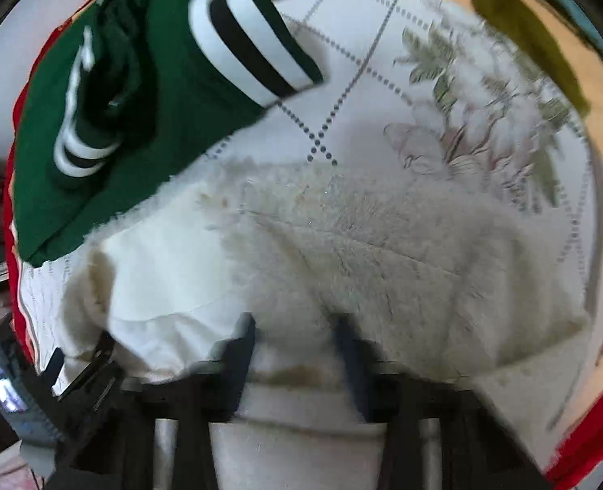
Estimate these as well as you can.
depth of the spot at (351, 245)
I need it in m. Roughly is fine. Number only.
0.12
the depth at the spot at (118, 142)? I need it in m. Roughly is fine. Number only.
0.12
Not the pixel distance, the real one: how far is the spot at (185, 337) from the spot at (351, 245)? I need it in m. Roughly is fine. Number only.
0.11
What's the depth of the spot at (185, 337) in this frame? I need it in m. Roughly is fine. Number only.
0.14
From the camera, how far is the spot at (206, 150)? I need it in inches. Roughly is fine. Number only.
5
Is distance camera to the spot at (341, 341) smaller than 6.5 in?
yes
